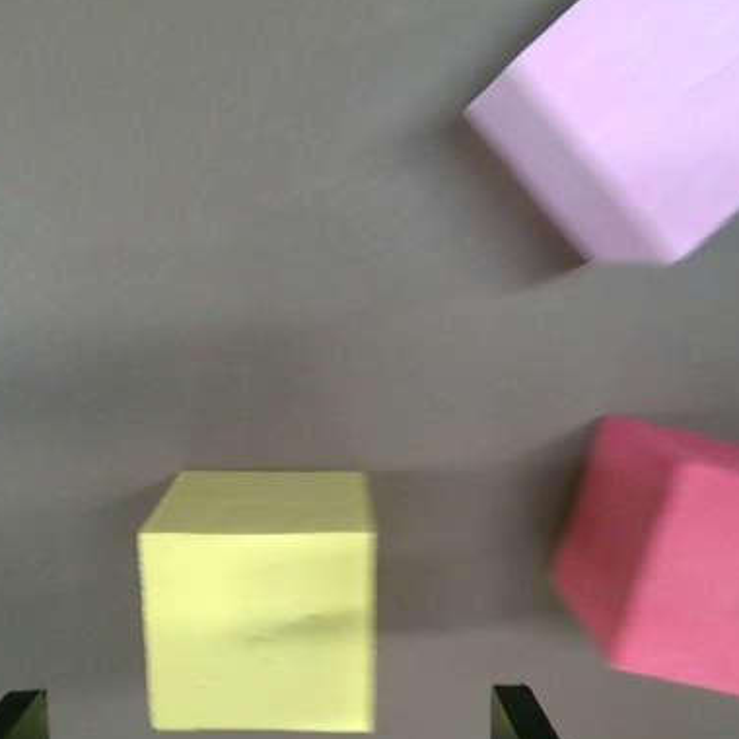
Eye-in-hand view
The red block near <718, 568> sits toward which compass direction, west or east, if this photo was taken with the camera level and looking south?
West

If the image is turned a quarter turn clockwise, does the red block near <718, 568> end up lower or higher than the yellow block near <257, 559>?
Lower

